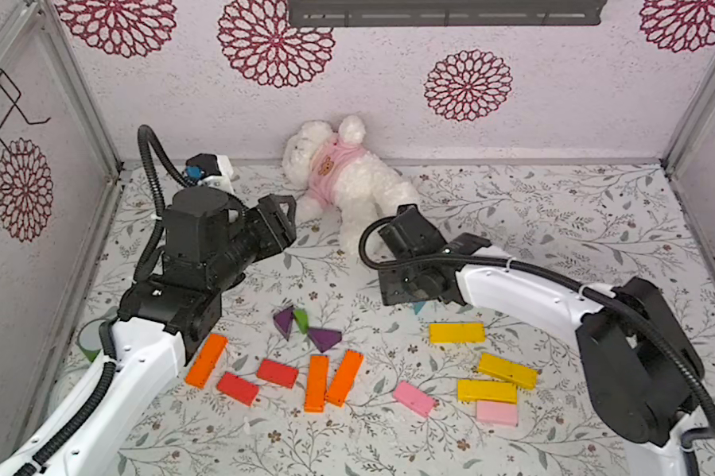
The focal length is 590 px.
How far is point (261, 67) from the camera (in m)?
1.110
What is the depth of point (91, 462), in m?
0.451
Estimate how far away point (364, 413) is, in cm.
90.0
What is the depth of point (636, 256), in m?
1.091
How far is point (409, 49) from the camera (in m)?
1.085
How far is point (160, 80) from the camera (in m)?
1.117
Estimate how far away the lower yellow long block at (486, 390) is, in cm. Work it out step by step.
Real size ≈ 9.3 cm
Edges: (456, 388), (517, 393)
Size in pixels = sqrt((517 - 456)^2 + (393 - 388)^2) = 61 px
Depth = focal length * real size / size in pixels = 590 * 9.3 / 61 = 90.0 cm
